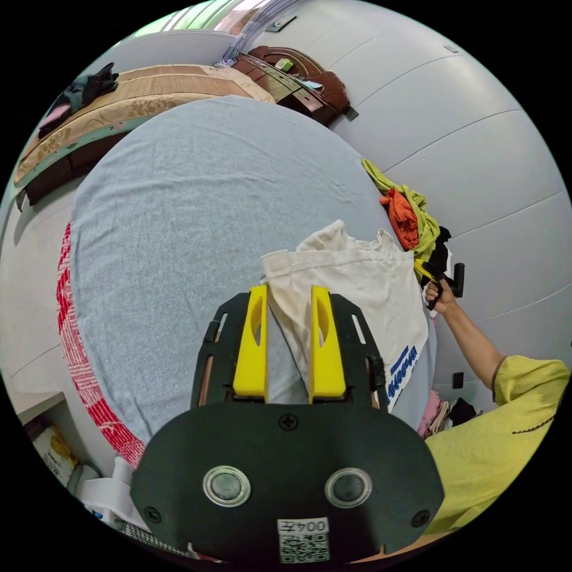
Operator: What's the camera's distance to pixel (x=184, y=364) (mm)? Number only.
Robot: 140
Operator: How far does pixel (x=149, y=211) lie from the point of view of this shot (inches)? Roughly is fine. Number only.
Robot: 6
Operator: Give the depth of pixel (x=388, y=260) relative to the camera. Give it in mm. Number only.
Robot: 461
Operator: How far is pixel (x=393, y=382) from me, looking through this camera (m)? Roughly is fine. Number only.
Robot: 0.34
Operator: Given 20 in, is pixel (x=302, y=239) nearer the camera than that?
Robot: yes
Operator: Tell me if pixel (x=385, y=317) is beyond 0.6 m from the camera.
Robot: no
